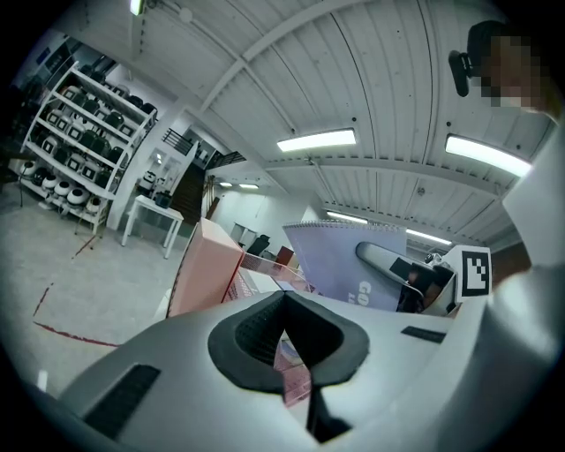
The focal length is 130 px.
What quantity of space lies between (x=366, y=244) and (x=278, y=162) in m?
3.376

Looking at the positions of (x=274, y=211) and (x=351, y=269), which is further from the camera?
(x=274, y=211)

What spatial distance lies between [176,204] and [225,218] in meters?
2.150

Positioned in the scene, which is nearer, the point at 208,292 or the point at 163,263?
the point at 208,292

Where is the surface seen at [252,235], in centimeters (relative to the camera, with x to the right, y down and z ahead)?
(-98.3, 30.3, 421.8)

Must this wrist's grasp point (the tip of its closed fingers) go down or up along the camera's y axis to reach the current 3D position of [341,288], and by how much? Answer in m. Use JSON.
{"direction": "down", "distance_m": 0.053}

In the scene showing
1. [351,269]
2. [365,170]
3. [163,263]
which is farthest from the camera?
[365,170]

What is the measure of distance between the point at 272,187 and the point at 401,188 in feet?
12.851

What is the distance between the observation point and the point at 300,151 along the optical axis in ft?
8.278

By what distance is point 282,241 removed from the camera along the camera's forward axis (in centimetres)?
382.7

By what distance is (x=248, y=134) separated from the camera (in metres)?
2.603

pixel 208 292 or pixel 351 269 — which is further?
pixel 351 269

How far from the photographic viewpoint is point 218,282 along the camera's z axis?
0.552 feet

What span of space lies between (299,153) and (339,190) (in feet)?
4.719

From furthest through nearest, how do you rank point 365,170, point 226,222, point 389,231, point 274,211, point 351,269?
point 226,222
point 274,211
point 365,170
point 351,269
point 389,231

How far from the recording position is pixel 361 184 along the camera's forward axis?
8.588 feet

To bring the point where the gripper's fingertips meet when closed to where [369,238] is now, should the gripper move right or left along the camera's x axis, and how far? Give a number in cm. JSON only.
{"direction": "right", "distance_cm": 11.3}

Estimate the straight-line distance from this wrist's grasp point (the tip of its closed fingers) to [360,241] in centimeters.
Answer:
12.5

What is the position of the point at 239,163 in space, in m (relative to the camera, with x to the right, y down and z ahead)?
(-1.556, -2.213, 4.370)

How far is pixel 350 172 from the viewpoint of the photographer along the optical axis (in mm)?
2433

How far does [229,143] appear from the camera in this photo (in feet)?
8.807

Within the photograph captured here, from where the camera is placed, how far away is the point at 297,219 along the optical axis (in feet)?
12.532

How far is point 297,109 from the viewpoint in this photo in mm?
1596

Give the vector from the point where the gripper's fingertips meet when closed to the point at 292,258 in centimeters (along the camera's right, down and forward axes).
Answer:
(23.7, 81.4, 339.1)

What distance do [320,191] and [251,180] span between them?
2.775 m

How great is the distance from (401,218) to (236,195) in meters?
6.194

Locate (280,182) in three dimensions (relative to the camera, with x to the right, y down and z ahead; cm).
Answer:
(-10.2, -139.6, 414.3)
